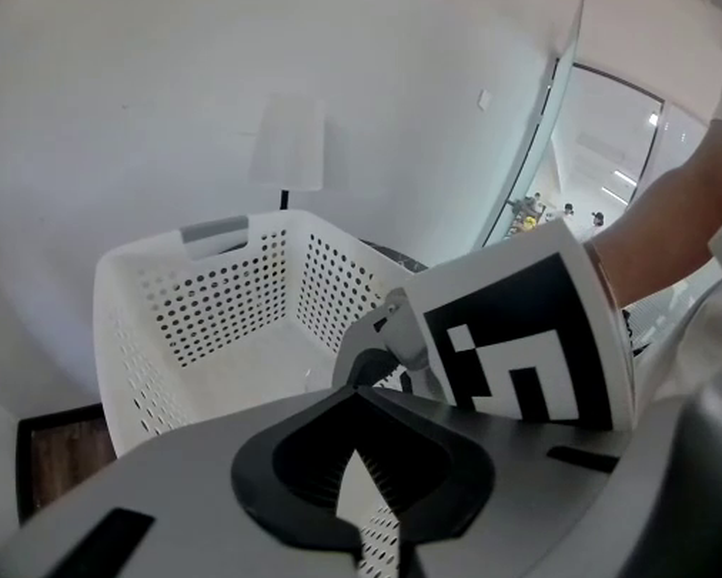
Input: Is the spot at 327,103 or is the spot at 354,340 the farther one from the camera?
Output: spot at 327,103
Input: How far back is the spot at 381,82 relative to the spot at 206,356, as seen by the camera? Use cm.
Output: 22.7
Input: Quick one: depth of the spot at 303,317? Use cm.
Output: 36.4
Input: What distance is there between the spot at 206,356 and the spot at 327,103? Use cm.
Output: 66.1
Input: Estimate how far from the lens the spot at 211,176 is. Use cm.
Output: 42.7
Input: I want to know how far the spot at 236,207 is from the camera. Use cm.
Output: 51.4
